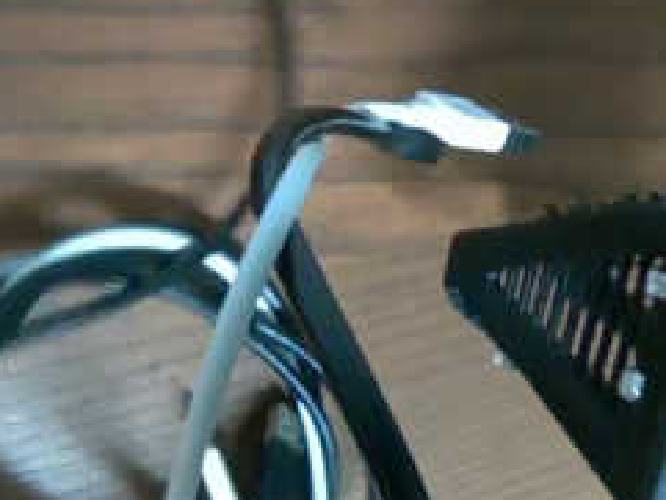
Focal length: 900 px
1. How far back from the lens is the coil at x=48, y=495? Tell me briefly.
Estimated at 0.228 m.
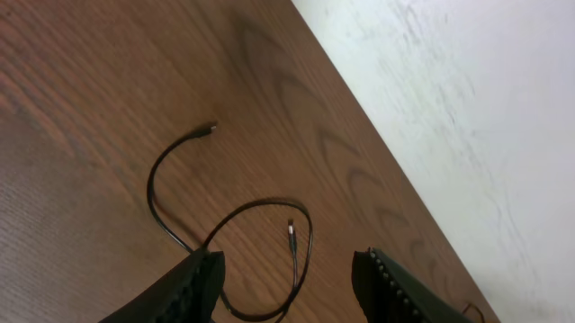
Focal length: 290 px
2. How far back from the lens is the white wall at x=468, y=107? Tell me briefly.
Estimated at 0.399 m.
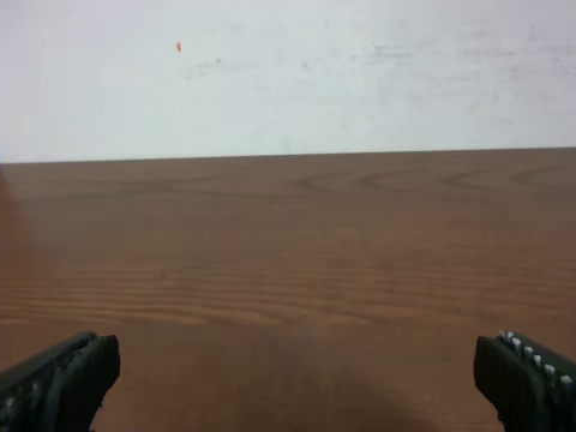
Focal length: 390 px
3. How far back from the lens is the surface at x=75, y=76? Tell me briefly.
Estimated at 0.583 m.
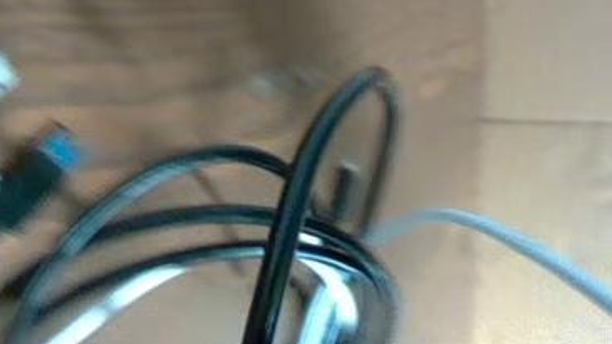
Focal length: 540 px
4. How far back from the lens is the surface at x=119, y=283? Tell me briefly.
Estimated at 0.216 m.
